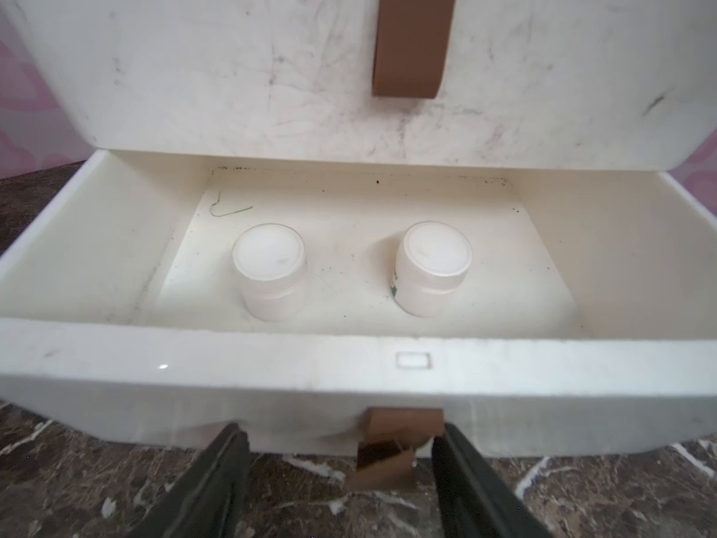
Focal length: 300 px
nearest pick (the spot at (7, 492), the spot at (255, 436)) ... the spot at (255, 436)
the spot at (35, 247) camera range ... 10.8 centimeters
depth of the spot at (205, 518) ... 6.0 centimeters
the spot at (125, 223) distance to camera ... 15.3 centimeters
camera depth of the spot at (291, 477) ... 18.2 centimeters
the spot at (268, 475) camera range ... 18.1 centimeters
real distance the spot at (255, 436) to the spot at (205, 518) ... 8.2 centimeters
